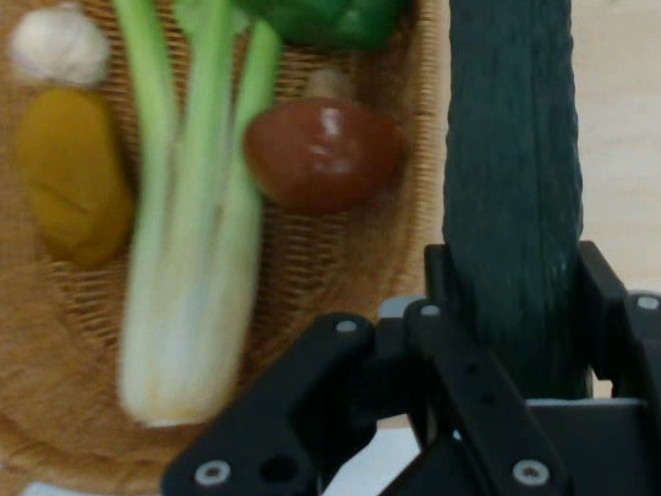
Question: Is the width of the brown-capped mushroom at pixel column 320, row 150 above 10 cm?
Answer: Nope

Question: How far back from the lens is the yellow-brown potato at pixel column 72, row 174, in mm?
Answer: 356

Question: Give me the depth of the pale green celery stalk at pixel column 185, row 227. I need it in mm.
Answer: 362

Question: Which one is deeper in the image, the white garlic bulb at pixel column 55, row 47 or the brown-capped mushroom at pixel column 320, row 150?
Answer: white garlic bulb

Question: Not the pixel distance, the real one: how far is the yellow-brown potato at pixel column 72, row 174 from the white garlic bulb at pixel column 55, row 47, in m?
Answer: 0.076

